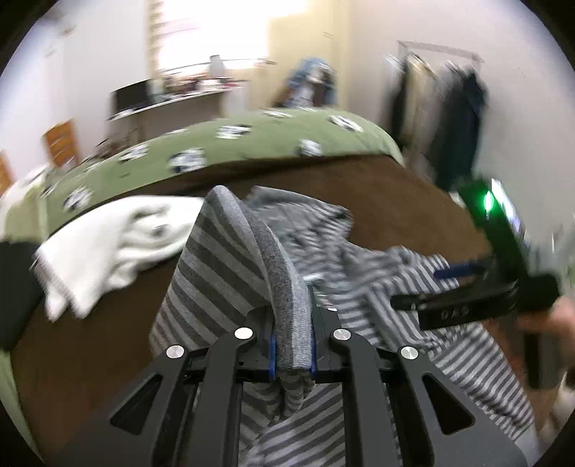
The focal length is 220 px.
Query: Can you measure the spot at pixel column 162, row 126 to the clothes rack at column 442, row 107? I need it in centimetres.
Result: Estimated: 204.8 centimetres.
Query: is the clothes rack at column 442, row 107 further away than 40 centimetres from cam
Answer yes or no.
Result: Yes.
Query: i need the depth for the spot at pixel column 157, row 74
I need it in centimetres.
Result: Around 124.1 centimetres.
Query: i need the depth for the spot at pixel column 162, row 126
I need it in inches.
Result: 59.5 inches from the camera.
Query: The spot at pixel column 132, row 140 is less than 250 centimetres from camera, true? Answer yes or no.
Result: Yes.
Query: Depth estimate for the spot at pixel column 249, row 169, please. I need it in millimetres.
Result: The depth is 639 millimetres.
